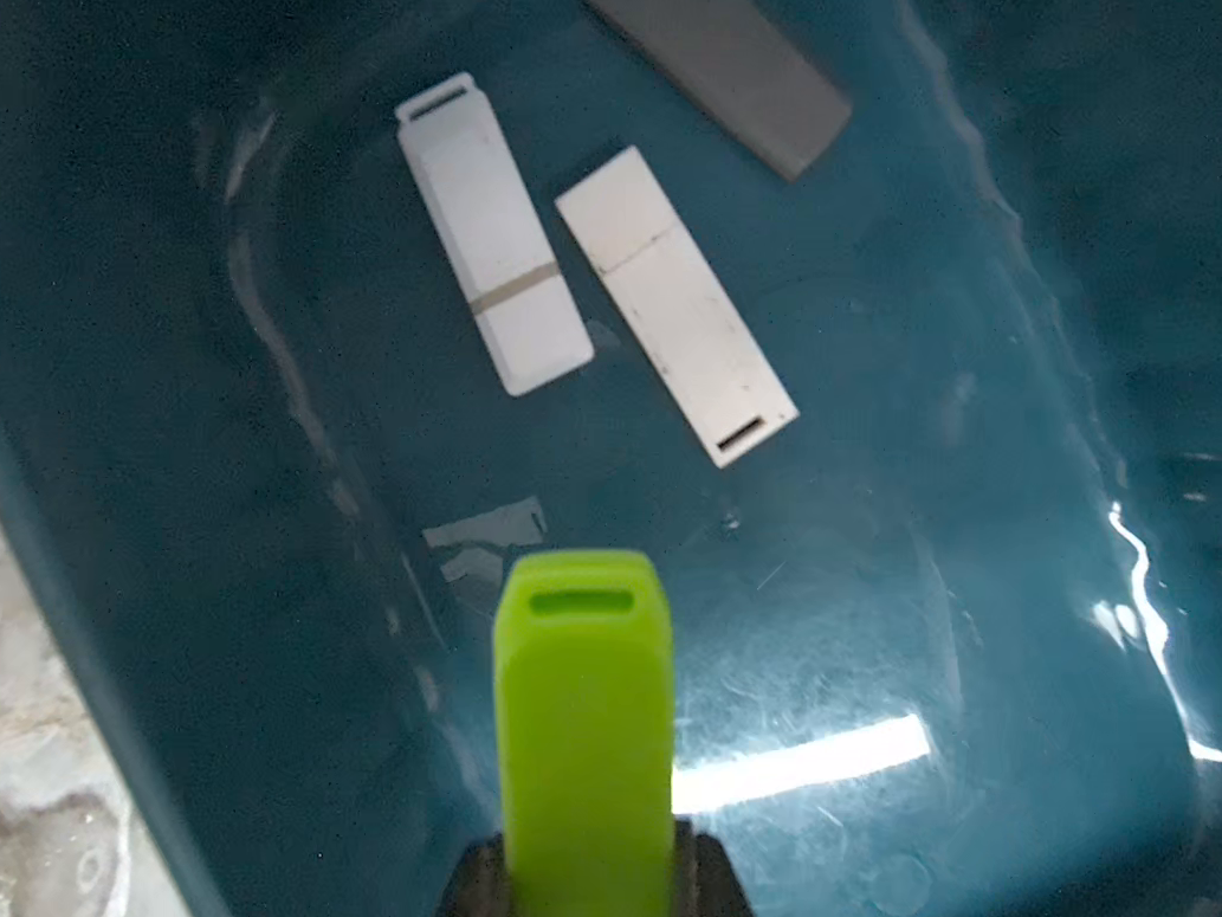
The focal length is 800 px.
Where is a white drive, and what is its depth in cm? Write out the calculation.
Pixel: (634, 239)
Opposite edges: (593, 172), (759, 442)
Size in the image = √((759 − 593)² + (442 − 172)²) = 317 px
Actual size ≈ 5.5 cm
Depth = focal length × actual size / size in the image = 800 × 5.5 / 317 = 13.9 cm
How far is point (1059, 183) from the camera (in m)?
0.140
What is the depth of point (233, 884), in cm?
9.8
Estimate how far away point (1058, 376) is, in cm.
14.8
